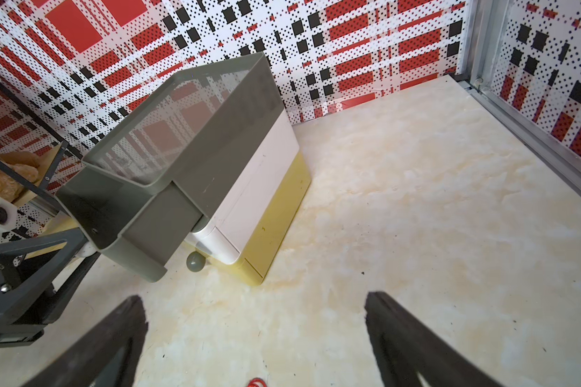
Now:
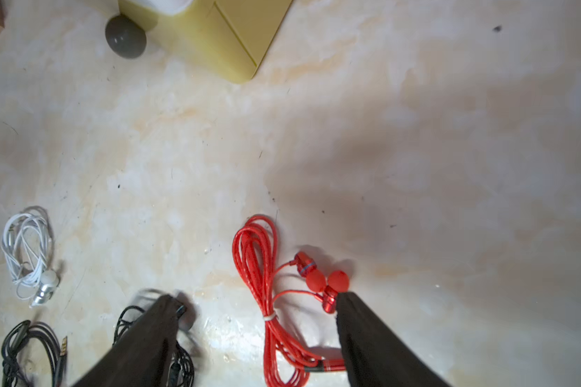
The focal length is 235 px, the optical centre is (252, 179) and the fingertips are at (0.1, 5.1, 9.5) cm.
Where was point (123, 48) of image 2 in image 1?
[193, 267]
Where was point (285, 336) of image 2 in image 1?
out of view
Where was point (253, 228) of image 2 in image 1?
[253, 386]
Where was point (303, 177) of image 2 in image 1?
[283, 350]
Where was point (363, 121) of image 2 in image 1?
[312, 315]
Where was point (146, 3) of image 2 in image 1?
[213, 256]
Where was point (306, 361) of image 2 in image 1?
out of view
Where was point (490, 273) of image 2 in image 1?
out of view
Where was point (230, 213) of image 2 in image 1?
[238, 377]
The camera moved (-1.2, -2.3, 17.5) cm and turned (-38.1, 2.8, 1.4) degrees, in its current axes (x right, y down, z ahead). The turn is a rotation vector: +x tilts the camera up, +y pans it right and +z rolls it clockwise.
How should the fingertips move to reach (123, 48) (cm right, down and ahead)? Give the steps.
In image 1: (193, 267)
Lens distortion: small, but non-square pixels can throw off triangulation
Depth by eye ≈ 18.7 cm
Right of the camera ≈ -10.3 cm
Down from the camera ≈ -9.7 cm
Offset = (right, down, depth) - fingertips = (-10.3, -9.7, 18.7) - (0.1, 5.1, 9.5) = (-10.4, -14.8, 9.2) cm
Between the fingers? no
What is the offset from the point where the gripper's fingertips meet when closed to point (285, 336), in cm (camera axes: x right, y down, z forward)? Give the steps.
In image 1: out of view, so can't triangulate
Depth by eye ≈ 14.7 cm
Right of the camera ≈ 2.0 cm
Down from the camera ≈ 9.2 cm
Offset = (right, down, depth) - fingertips = (2.0, 9.2, 14.7) - (0.1, 5.1, 9.5) = (1.9, 4.1, 5.2) cm
Between the fingers? no
